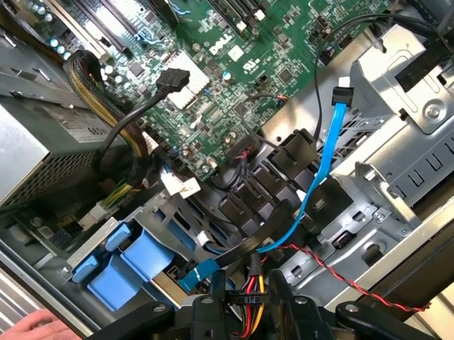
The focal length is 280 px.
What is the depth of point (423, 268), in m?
0.165
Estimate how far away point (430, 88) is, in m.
0.220
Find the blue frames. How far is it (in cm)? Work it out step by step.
Location: (135, 263)
Edges: (93, 294), (152, 237)
Size in pixels = √((152 − 93)² + (294 − 237)²) = 82 px
Real size ≈ 5.4 cm
Depth = focal length × real size / size in pixels = 280 × 5.4 / 82 = 18.4 cm
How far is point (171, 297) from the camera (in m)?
0.190
